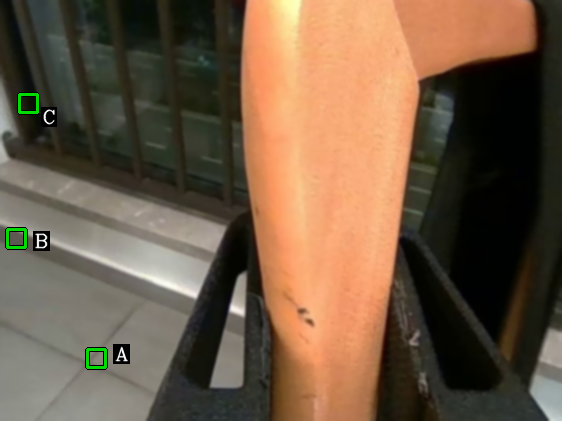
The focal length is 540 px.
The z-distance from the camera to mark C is 1.47 m.
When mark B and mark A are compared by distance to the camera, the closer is mark A.
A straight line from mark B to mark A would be 0.53 m long.
